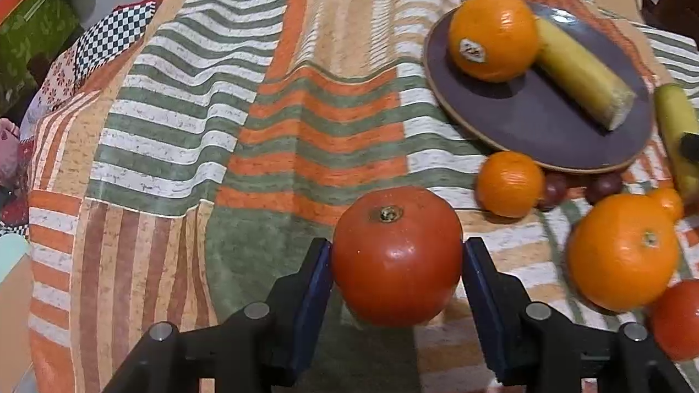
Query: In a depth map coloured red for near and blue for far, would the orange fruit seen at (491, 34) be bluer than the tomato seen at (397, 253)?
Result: yes
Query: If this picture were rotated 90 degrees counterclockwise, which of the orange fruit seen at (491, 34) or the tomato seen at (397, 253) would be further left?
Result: the orange fruit
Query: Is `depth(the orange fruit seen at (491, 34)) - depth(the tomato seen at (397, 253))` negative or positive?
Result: positive
